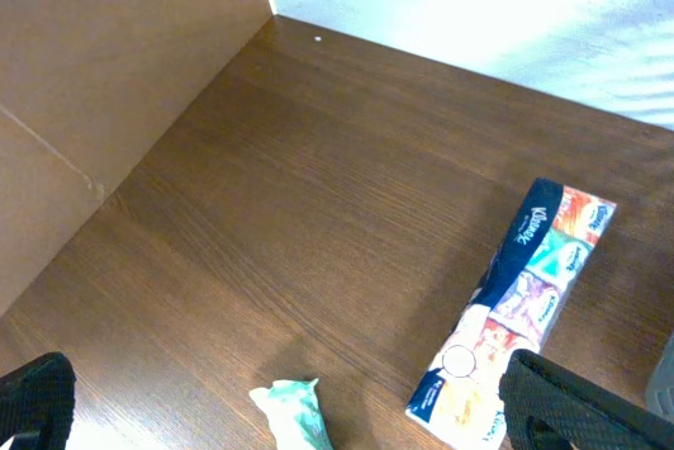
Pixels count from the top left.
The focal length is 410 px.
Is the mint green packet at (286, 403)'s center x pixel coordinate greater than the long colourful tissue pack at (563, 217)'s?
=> no
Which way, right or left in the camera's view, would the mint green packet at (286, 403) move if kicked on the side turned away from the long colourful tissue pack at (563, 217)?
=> right
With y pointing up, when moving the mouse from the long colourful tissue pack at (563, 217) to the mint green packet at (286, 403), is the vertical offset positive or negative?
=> negative
